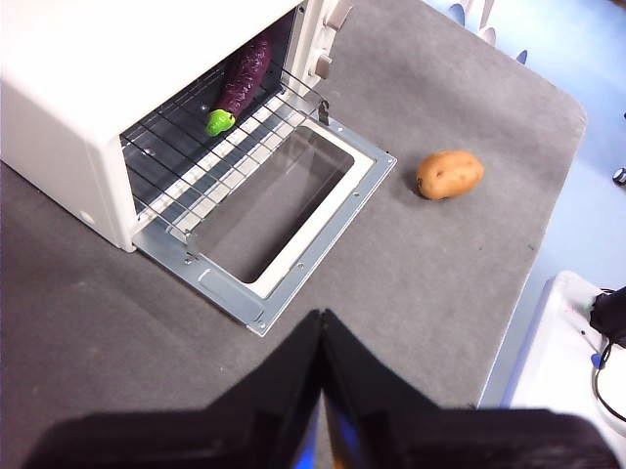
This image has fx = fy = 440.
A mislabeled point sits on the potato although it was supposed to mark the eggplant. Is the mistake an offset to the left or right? right
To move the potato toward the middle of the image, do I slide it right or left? left
